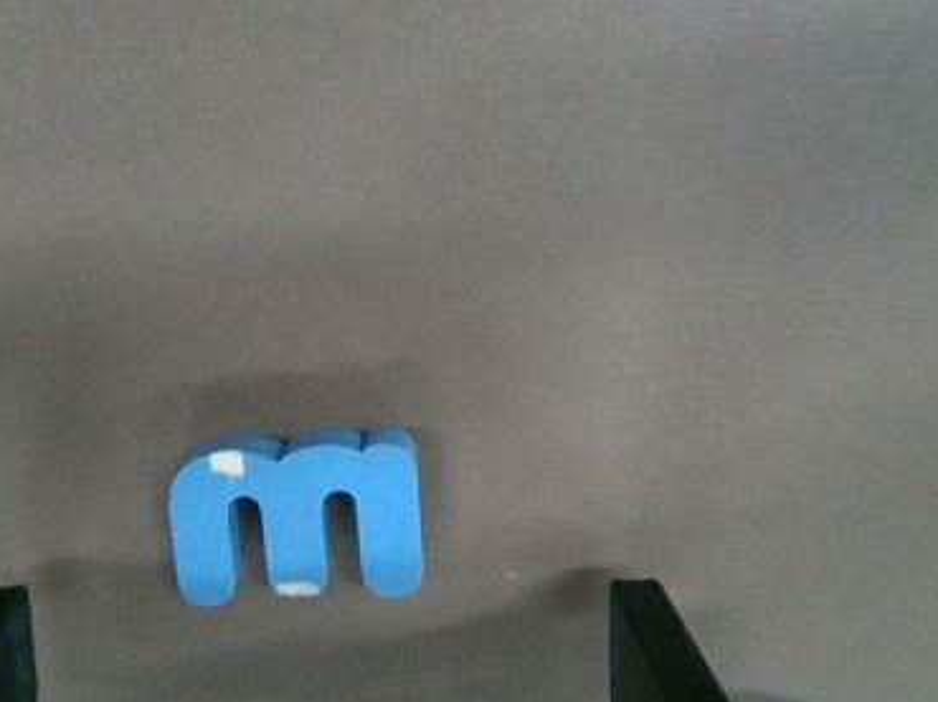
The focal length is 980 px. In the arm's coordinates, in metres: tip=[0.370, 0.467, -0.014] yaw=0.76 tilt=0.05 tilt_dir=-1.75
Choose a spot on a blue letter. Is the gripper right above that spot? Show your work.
Blue letter: pixel (287, 480)
Going straight down, the gripper lands at: (321, 601)
Error right in the image ~ -0.002 m
Error up in the image ~ 0.028 m
Image right, in the arm's axes = (cos(yaw), sin(yaw)) = (cos(0.76), sin(0.76)) = (0.725, 0.689)
Image up, in the arm's axes = (-sin(yaw), cos(yaw)) = (-0.689, 0.725)
Move = error right * image right + error up * image up = -0.002 * (0.725, 0.689) + 0.028 * (-0.689, 0.725) = (-0.021, 0.019) m
Goal = tip + move = (0.370, 0.467) + (-0.021, 0.019) = (0.349, 0.486) m
Length of the move = sqrt((-0.021)**2 + 0.019**2) = 0.028 m
Lined up (within 0.02 m)? 0.028 >= 0.02, so no
